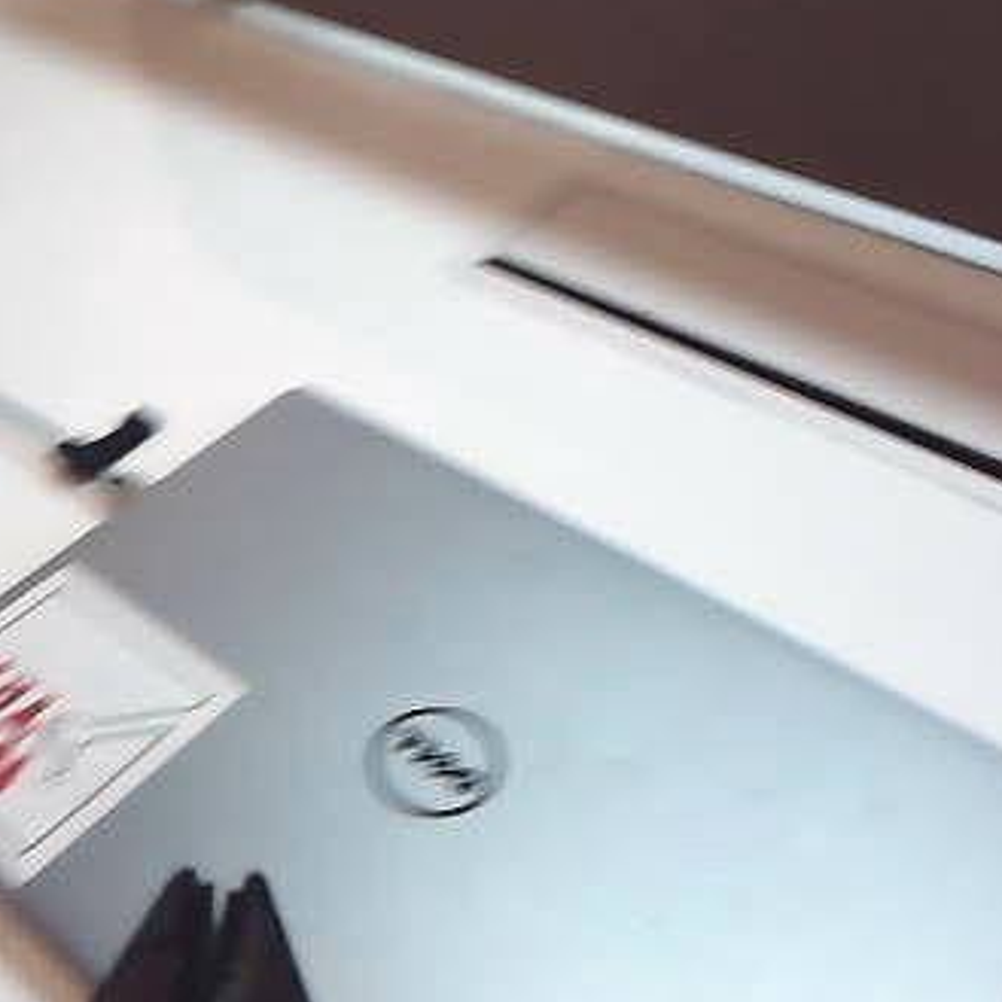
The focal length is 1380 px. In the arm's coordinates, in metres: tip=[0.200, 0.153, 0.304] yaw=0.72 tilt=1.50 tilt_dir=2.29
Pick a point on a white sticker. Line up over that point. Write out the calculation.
White sticker: pixel (77, 695)
Where the gripper would land: below the image
Gap right in the image ≈ -0.087 m
Gap up in the image ≈ 0.249 m
Image right, in the arm's axes = (cos(yaw), sin(yaw)) = (cos(0.72), sin(0.72)) = (0.752, 0.659)
Image up, in the arm's axes = (-sin(yaw), cos(yaw)) = (-0.659, 0.752)
Move = gap right * image right + gap up * image up = -0.087 * (0.752, 0.659) + 0.249 * (-0.659, 0.752) = (-0.230, 0.130) m
Target = tip + move = (0.200, 0.153) + (-0.230, 0.130) = (-0.030, 0.283) m
Distance to move = sqrt((-0.230)^2 + 0.130^2) = 0.264 m
Already lined up (within 0.02 m)? 0.264 >= 0.02, so no
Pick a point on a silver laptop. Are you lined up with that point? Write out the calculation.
Silver laptop: pixel (613, 857)
Where the gripper would land: below the image
Gap right in the image ≈ 0.079 m
Gap up in the image ≈ 0.192 m
Image right, in the arm's axes = (cos(yaw), sin(yaw)) = (cos(0.72), sin(0.72)) = (0.752, 0.659)
Image up, in the arm's axes = (-sin(yaw), cos(yaw)) = (-0.659, 0.752)
Move = gap right * image right + gap up * image up = 0.079 * (0.752, 0.659) + 0.192 * (-0.659, 0.752) = (-0.067, 0.196) m
Target = tip + move = (0.200, 0.153) + (-0.067, 0.196) = (0.133, 0.349) m
Distance to move = sqrt((-0.067)^2 + 0.196^2) = 0.207 m
Lined up (within 0.02 m)? 0.207 >= 0.02, so no
